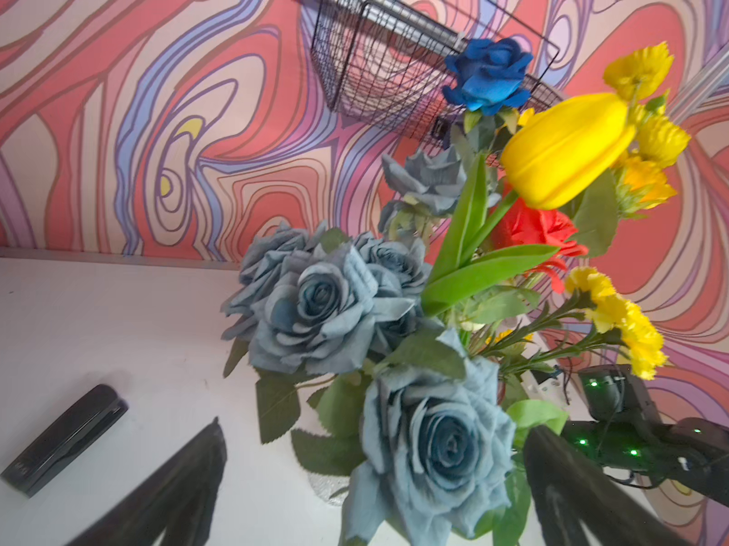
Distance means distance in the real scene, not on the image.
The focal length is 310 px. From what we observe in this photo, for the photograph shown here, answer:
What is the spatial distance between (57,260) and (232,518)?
1.499 feet

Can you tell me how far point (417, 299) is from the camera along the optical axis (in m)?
0.199

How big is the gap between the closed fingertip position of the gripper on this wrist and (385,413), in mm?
51

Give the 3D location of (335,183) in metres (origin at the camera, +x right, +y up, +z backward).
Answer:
(-0.054, 0.159, -0.574)

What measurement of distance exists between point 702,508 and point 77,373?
1.089m

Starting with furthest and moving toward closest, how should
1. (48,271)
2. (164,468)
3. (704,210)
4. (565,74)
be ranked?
1. (704,210)
2. (565,74)
3. (48,271)
4. (164,468)

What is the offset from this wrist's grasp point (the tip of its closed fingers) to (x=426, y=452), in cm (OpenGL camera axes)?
(2.5, -2.8, -4.3)

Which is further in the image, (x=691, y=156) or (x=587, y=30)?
(x=691, y=156)

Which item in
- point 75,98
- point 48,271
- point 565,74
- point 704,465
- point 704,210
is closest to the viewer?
point 704,465

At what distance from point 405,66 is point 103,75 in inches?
15.64

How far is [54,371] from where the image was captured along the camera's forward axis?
0.397 m

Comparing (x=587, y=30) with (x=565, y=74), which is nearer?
(x=587, y=30)

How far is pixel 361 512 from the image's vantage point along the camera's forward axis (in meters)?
0.138

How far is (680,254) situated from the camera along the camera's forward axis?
0.630 meters

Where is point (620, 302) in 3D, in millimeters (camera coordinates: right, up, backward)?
(241, -26, -281)

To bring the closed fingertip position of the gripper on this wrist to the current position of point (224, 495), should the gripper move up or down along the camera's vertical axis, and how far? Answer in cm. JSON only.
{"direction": "down", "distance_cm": 20.3}

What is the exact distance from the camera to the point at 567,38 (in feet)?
1.634

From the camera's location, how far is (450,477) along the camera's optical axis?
5.62 inches

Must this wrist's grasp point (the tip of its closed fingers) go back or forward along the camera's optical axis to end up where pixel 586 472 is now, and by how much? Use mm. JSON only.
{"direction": "back", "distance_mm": 26}

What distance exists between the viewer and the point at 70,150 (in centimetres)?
42.4

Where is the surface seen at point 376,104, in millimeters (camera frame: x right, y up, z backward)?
(20, 256, -490)

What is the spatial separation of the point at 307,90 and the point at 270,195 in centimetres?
18.0

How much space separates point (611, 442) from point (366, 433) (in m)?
0.458

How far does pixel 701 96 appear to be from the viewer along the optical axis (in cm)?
60.9

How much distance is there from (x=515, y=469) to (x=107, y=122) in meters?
0.588

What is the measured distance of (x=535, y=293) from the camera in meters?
0.222
